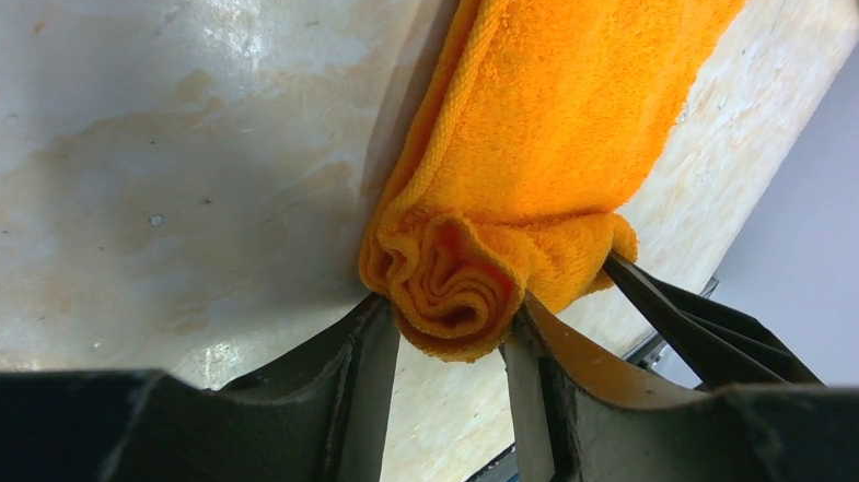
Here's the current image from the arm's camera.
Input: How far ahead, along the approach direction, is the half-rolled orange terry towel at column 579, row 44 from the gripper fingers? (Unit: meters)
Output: 0.046 m or so.
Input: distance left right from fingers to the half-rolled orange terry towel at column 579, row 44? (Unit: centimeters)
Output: Just about 3.8 cm to the right.
